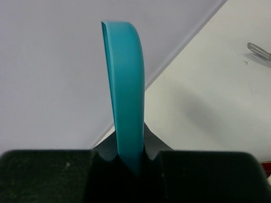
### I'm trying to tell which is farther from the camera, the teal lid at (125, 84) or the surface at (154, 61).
The surface at (154, 61)

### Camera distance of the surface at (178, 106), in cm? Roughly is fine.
45 centimeters

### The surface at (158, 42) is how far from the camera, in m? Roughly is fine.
0.53 meters

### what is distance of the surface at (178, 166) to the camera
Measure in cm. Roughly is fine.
3 centimeters

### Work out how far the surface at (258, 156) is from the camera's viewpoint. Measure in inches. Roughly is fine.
11 inches

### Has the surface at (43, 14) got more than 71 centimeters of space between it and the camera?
No

